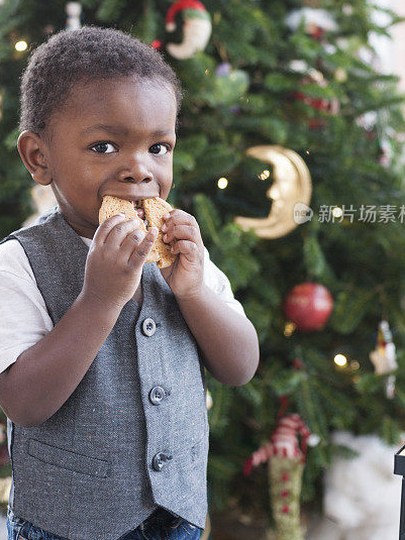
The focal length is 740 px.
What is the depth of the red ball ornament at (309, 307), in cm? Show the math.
Edges: (309, 282), (309, 331)
Physical size ≈ 10.9 cm
Size in the image = 331 - 282 = 49 px
Distance = focal length × physical size / size in the image = 740 × 10.9 / 49 = 164.6 cm
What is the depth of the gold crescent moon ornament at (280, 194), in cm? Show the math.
Edges: (272, 145), (272, 239)
Physical size ≈ 20.0 cm
Size in the image = 239 - 145 = 94 px
Distance = focal length × physical size / size in the image = 740 × 20.0 / 94 = 157.4 cm
